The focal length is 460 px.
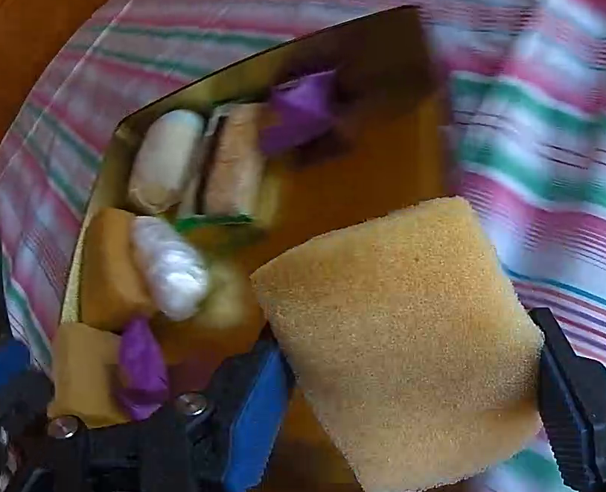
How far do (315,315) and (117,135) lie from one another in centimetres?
32.2

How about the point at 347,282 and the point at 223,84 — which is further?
the point at 223,84

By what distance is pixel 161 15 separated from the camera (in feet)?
1.883

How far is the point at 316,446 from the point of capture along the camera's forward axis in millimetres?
226

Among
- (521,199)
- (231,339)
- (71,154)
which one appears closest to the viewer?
(521,199)

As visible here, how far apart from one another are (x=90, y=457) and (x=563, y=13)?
13.10 inches

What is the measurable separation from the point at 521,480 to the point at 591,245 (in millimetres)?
117

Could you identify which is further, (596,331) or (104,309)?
(104,309)

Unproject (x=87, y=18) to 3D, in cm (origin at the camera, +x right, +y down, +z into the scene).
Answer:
(-50.2, -46.3, 83.7)

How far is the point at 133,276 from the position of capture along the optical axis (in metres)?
0.290

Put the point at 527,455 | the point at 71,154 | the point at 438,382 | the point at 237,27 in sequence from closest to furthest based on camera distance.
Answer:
the point at 438,382 < the point at 527,455 < the point at 237,27 < the point at 71,154

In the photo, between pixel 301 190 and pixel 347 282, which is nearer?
pixel 347 282

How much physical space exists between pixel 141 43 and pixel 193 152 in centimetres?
33.7

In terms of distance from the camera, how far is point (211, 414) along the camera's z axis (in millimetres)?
83

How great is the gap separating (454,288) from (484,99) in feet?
0.621

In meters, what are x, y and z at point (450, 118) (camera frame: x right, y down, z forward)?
(0.087, -0.076, 0.255)

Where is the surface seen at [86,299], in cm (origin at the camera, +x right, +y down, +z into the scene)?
(-15.6, 4.1, 30.1)

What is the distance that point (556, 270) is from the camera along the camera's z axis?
0.644ft

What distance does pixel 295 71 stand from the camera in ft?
1.019

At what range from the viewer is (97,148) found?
0.486 metres

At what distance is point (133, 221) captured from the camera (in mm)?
309

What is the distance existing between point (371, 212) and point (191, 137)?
157mm

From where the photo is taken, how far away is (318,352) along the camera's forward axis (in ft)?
0.354
